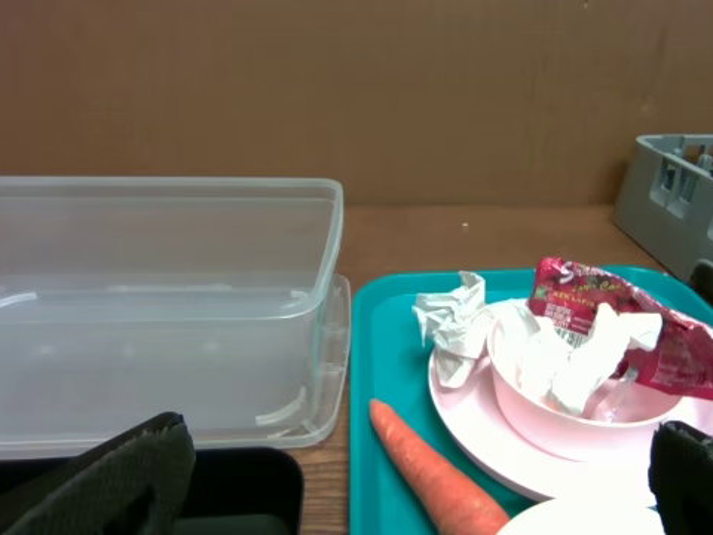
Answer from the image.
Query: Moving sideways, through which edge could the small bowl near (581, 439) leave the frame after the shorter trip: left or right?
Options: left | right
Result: right
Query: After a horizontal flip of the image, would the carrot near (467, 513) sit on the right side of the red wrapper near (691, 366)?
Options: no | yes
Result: yes
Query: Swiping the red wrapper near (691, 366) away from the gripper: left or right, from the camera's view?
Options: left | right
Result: right
